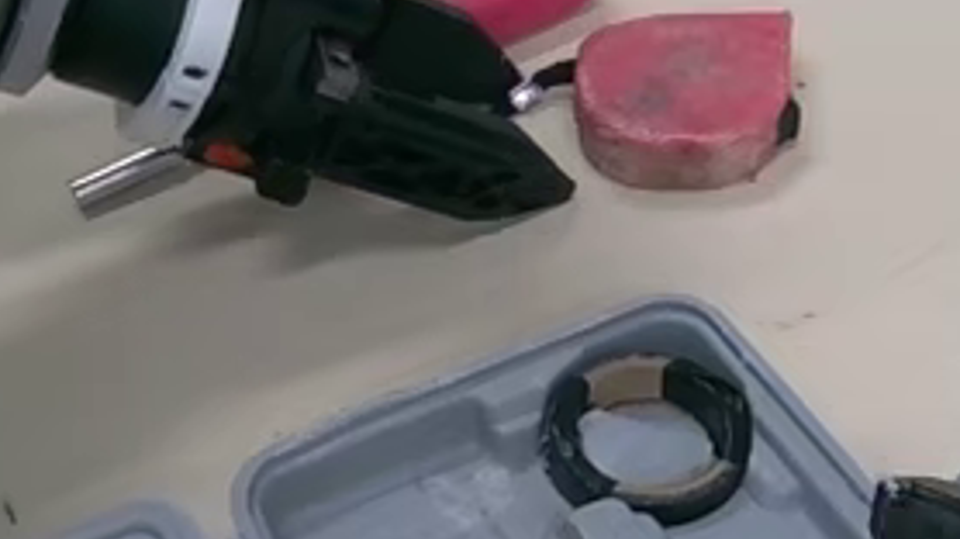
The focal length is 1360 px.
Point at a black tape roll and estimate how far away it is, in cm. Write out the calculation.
Pixel: (619, 381)
Opposite edges: (543, 412), (746, 457)
Apparent size = sqrt((746 - 543)^2 + (457 - 412)^2) = 208 px
Actual size: about 4.4 cm
Distance from the camera = focal length * actual size / apparent size = 1360 * 4.4 / 208 = 28.8 cm
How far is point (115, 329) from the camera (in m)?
0.368
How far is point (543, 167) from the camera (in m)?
0.362
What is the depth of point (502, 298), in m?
0.351
